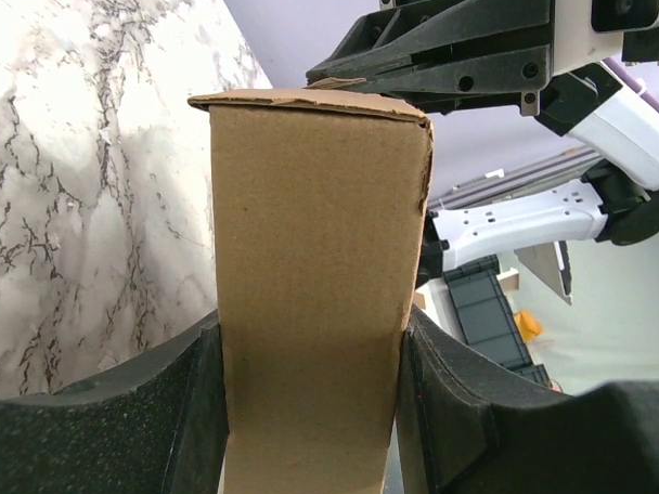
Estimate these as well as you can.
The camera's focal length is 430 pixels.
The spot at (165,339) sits 0.221 m from the camera.
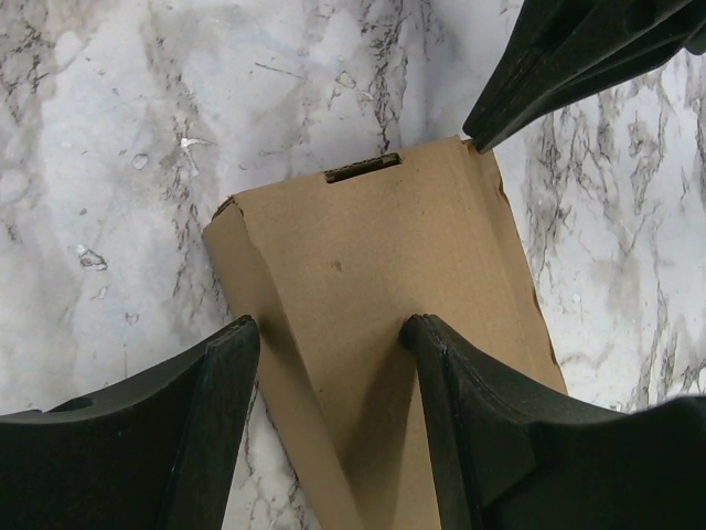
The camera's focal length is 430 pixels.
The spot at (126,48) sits 0.166 m from the camera.
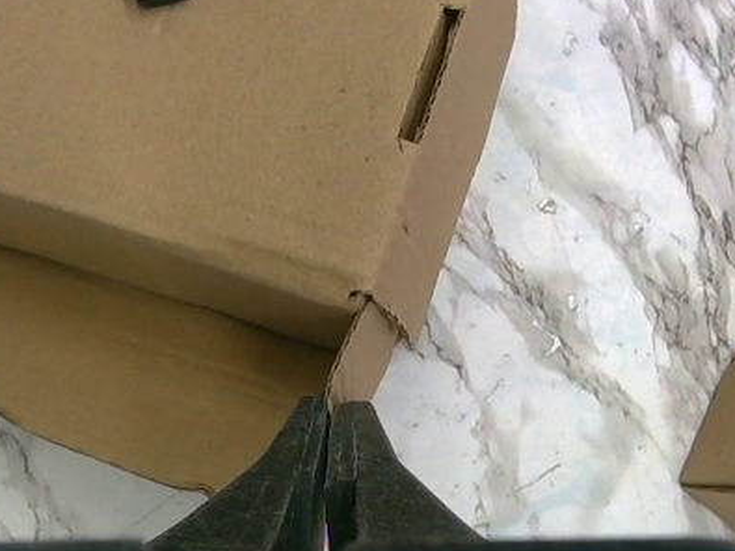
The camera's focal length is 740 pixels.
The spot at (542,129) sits 0.318 m from the camera.
